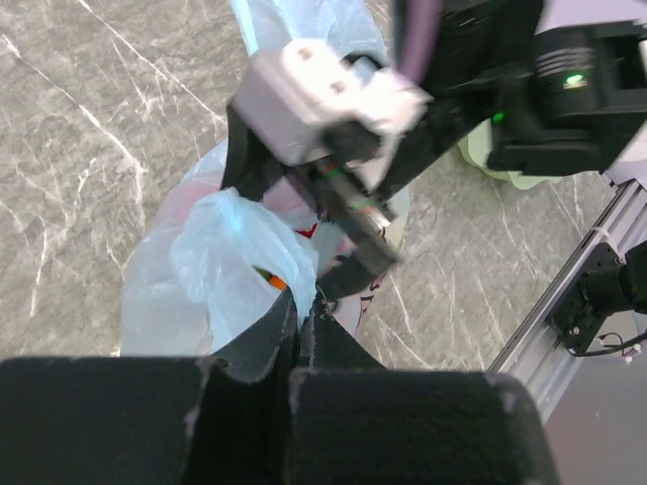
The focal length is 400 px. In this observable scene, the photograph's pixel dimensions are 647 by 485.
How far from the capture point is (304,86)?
144 millimetres

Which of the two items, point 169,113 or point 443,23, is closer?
point 443,23

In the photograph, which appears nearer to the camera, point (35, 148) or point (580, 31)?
point (580, 31)

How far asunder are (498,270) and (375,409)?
1.881 feet

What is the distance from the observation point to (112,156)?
0.422 m

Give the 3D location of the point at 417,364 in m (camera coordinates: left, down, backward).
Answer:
(-0.112, 0.141, -0.465)

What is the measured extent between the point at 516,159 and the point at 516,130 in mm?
19

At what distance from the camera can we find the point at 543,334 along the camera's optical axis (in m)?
0.541

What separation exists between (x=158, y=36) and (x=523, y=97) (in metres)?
0.451

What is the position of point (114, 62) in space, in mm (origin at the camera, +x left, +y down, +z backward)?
(242, -213, -456)

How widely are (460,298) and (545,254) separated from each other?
0.182m

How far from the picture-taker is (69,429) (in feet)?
0.100

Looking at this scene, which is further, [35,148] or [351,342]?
[35,148]

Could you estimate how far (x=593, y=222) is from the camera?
25.66 inches

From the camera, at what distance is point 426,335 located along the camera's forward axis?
0.480 meters

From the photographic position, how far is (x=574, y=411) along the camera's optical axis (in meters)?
0.516

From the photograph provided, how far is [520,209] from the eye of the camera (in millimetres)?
602
